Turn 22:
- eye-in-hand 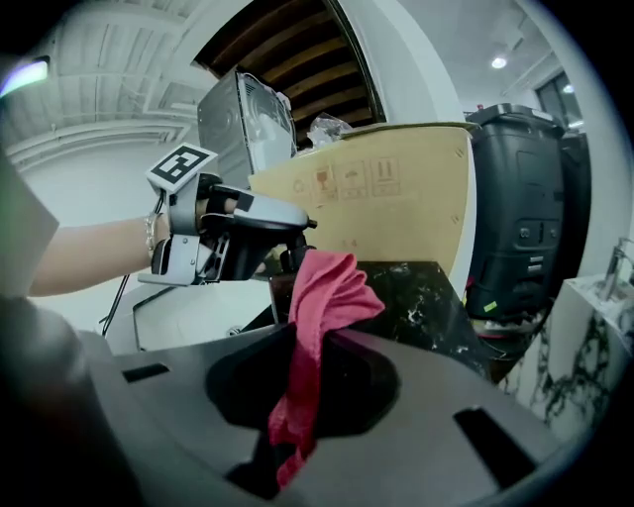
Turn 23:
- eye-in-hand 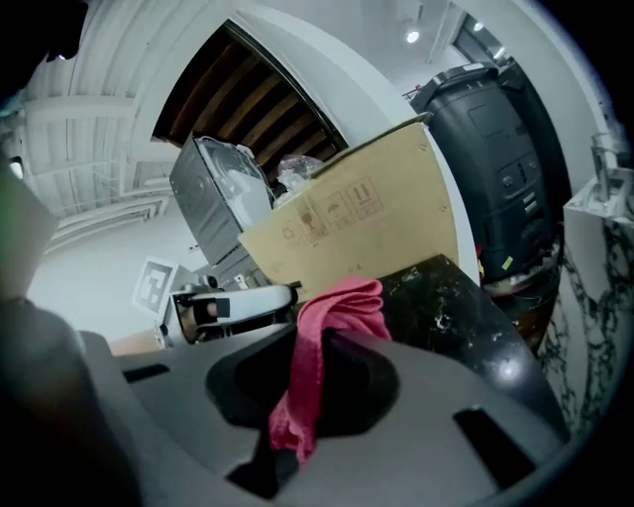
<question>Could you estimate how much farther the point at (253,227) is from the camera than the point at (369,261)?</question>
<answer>5.7 cm</answer>
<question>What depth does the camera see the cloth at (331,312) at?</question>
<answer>10.6 cm</answer>
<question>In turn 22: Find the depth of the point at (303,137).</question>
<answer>174.6 cm</answer>
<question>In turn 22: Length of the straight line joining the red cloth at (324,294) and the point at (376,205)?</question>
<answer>23.6 cm</answer>
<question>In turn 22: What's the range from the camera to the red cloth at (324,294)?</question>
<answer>10.3 cm</answer>
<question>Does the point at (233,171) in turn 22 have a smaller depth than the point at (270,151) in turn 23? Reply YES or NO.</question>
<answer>YES</answer>
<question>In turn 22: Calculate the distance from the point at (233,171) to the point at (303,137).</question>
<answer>152.3 cm</answer>
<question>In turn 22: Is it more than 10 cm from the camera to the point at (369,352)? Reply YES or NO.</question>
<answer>NO</answer>
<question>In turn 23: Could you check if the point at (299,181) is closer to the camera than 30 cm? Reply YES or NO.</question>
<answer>NO</answer>
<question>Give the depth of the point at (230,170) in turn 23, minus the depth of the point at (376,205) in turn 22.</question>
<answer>56.8 cm</answer>
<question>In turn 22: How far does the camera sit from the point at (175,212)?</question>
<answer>10.3 cm</answer>
